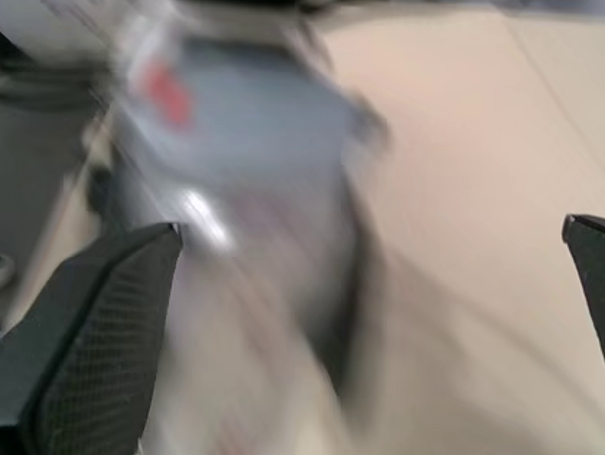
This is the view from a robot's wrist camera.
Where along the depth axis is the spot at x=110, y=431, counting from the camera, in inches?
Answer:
3.0 inches or so.
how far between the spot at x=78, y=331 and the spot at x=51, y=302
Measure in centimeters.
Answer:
approx 0.7 centimeters
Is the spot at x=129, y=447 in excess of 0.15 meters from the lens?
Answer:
No.
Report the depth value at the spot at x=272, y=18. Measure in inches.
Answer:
Estimated at 5.7 inches.
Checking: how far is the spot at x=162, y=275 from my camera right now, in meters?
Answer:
0.097 meters.
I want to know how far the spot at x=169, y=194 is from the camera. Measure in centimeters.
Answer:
The camera is 11.0 centimeters from the spot at x=169, y=194.
